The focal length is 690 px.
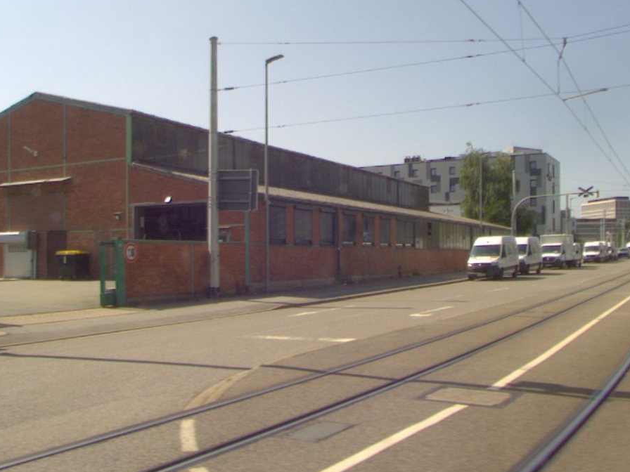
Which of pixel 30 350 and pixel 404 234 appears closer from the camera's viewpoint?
pixel 30 350

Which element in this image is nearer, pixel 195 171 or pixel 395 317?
pixel 395 317

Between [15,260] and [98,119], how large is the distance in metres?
8.42

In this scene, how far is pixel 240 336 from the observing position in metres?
14.5

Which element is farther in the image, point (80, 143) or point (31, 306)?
point (80, 143)

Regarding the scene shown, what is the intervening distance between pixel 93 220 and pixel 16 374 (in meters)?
23.0

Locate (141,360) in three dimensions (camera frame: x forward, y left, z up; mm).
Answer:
(10754, 2742, -1898)

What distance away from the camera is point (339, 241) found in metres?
34.5

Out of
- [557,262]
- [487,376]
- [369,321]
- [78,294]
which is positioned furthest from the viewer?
[557,262]

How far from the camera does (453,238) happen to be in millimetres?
51532

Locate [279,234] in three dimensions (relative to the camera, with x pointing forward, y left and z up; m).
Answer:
(29.73, 1.55, 0.06)

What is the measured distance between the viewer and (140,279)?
72.2 ft

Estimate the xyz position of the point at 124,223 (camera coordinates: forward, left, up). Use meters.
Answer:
(30.65, 8.54, 0.55)

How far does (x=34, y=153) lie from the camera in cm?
3358

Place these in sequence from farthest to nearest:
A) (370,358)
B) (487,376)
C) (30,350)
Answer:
(30,350)
(370,358)
(487,376)

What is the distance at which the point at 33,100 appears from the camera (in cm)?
3373

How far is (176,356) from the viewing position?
1128cm

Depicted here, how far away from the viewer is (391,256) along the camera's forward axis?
4089cm

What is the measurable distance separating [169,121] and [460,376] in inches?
1040

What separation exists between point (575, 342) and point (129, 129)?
23.5m

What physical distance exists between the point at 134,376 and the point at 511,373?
489 cm

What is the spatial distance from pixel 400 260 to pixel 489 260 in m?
5.19

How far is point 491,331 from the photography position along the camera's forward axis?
13878 mm
